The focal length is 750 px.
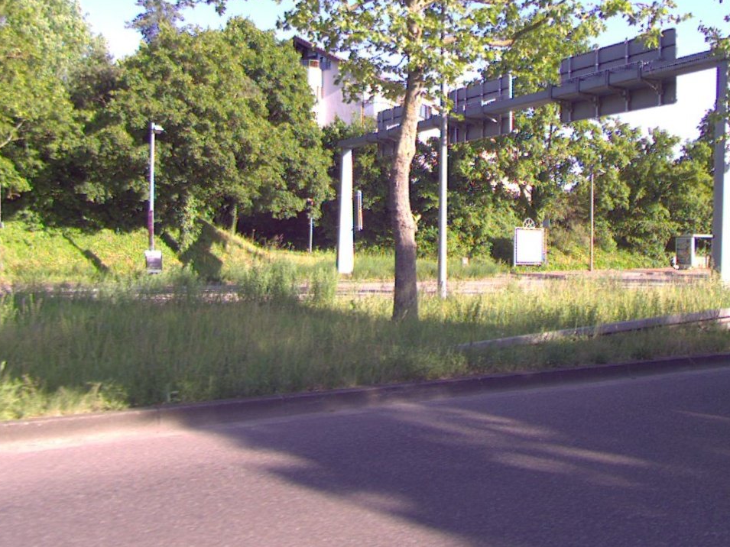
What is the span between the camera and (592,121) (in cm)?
4474

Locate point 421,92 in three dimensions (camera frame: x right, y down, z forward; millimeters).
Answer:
(934, -2890, 12312)

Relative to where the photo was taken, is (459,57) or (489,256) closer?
(459,57)

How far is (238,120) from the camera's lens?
32601mm

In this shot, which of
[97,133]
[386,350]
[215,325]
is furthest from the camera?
[97,133]

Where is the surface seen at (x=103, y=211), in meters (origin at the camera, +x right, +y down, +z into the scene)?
(-12.36, -2.85, 35.42)

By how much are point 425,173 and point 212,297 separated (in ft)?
117

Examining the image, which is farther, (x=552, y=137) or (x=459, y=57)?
(x=552, y=137)

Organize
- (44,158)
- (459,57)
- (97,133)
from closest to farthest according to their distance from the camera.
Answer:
(459,57) → (97,133) → (44,158)

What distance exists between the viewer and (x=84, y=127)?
33.7 meters

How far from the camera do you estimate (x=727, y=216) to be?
18.7m

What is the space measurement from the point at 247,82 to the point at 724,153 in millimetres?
25993

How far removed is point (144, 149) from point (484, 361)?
90.2 feet

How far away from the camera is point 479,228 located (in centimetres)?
4522

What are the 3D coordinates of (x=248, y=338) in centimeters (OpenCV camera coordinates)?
(-114, 61, 739)

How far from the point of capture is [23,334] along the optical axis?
7815 mm

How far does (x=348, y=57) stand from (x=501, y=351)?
6201mm

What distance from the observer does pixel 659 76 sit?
68.4 ft

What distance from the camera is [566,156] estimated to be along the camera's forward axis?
1838 inches

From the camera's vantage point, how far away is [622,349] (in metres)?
8.43

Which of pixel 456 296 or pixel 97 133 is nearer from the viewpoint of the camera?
pixel 456 296

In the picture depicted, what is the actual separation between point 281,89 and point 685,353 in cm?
3507

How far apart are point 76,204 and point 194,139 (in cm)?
772
